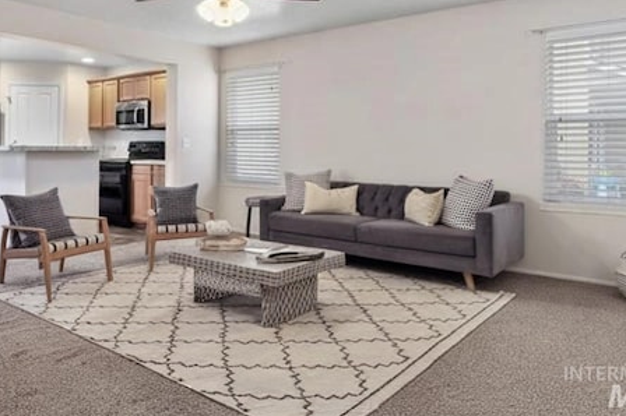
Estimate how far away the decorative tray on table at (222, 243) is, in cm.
360.4
